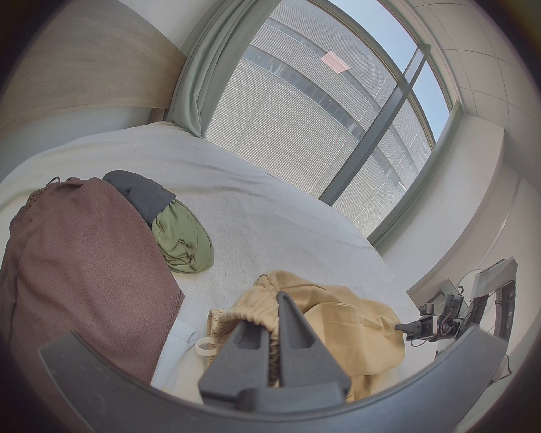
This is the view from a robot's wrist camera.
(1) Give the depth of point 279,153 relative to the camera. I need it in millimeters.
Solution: 1201 millimeters, roughly.
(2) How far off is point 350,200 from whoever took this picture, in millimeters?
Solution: Roughly 1501 millimeters.
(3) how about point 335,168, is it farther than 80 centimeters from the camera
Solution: yes
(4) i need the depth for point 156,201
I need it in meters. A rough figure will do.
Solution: That's 0.22 meters.
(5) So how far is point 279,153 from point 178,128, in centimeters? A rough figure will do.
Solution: I'd say 80 centimeters.
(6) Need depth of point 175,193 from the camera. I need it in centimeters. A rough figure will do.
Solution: Roughly 32 centimeters from the viewpoint.
